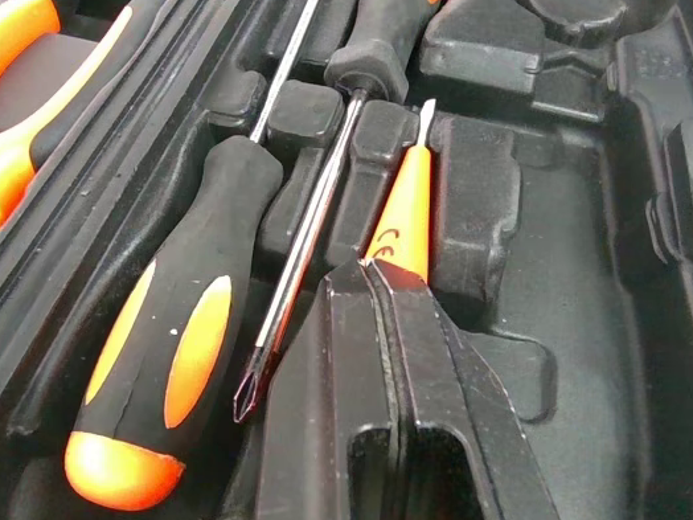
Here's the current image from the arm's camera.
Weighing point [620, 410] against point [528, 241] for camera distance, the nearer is point [620, 410].
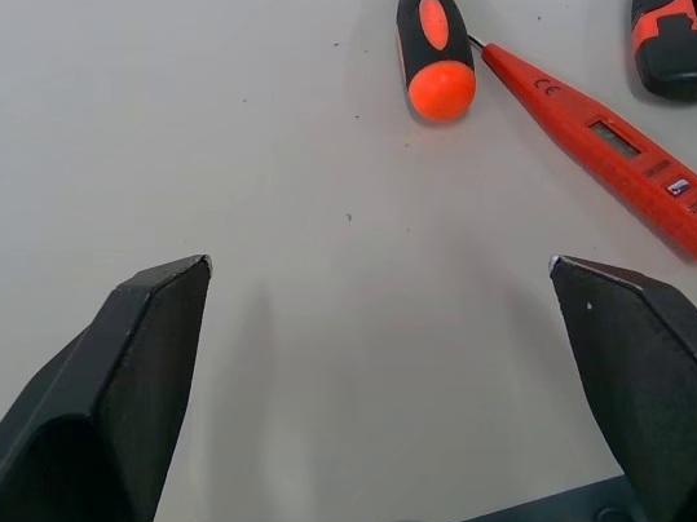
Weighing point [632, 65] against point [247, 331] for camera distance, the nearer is point [247, 331].
